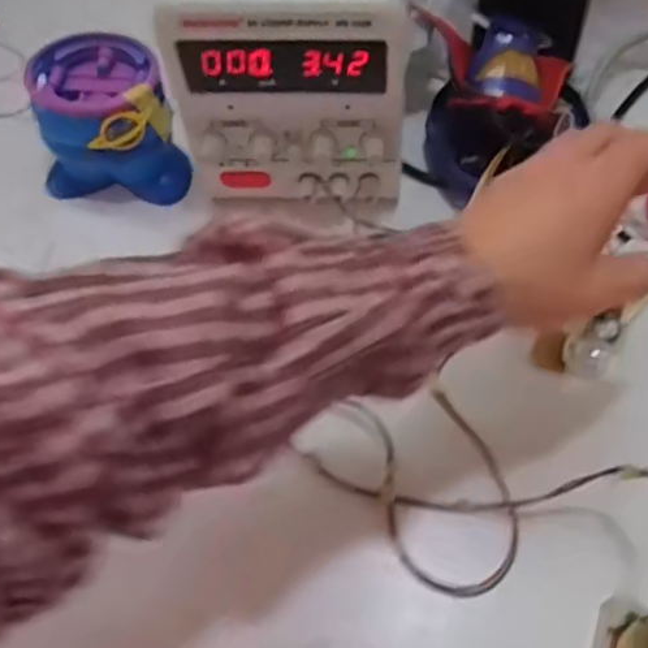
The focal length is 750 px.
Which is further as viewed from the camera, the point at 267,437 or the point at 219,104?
the point at 219,104

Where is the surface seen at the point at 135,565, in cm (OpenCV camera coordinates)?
(-8.7, 11.2, 35.8)

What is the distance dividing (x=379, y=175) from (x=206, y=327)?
25.1cm

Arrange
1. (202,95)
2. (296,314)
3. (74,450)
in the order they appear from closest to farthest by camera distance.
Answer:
(74,450), (296,314), (202,95)

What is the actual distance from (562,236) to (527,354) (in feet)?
0.48

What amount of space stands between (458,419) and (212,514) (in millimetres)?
139

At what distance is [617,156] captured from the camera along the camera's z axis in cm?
31.5

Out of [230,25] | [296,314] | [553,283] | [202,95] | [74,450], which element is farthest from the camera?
[202,95]

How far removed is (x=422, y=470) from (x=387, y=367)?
0.14 meters

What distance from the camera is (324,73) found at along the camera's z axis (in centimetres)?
39.9

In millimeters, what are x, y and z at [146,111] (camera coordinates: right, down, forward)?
(-107, -129, 455)

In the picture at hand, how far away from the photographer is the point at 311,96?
415mm

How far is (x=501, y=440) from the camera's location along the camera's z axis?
402 millimetres

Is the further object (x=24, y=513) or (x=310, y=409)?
(x=310, y=409)

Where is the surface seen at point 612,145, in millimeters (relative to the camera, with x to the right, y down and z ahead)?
(128, -79, 324)

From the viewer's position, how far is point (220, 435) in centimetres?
25.4

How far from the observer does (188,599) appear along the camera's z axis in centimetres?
37.0

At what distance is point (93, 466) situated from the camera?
0.22 metres

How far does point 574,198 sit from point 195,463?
0.587 feet

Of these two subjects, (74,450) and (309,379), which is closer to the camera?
(74,450)

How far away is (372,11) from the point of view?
0.37m

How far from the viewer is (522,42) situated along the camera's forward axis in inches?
17.86

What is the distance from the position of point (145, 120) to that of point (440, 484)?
0.28 m
